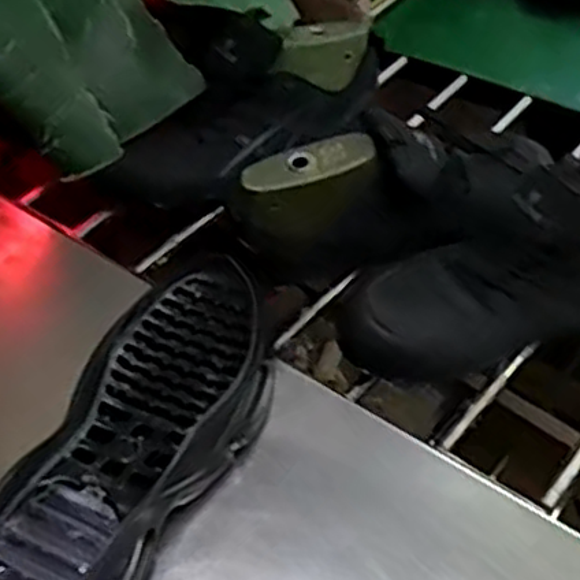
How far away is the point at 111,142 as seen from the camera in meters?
0.69

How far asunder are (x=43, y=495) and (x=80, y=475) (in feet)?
0.07

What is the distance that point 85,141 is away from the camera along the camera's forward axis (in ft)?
2.26

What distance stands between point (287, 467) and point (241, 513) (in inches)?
1.53

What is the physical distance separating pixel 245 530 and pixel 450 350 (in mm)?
188

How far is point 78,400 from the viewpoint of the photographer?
20.85 inches

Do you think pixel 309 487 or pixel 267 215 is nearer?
pixel 309 487

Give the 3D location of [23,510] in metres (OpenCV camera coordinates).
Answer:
(-0.145, 0.121, 0.478)

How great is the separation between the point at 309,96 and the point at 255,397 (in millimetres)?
297

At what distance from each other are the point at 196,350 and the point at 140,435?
0.247ft

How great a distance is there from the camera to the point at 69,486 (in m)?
0.49

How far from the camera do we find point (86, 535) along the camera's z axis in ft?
1.54

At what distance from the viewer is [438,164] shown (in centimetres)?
60.1

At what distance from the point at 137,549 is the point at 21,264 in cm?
29.0

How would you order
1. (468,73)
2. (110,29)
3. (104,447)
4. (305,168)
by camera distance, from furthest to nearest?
(468,73) > (110,29) > (305,168) > (104,447)

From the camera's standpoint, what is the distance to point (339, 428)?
0.53 metres

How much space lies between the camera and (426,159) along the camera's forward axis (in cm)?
59.6

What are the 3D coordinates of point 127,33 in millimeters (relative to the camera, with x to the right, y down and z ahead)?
(-128, -203, 692)

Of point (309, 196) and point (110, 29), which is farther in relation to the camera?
point (110, 29)

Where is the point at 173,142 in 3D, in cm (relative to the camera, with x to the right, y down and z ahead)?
(-9.4, -11.8, 70.1)

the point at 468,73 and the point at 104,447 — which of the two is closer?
the point at 104,447

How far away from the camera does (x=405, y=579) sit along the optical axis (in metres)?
0.47

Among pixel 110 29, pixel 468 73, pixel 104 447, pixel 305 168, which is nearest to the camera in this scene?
pixel 104 447
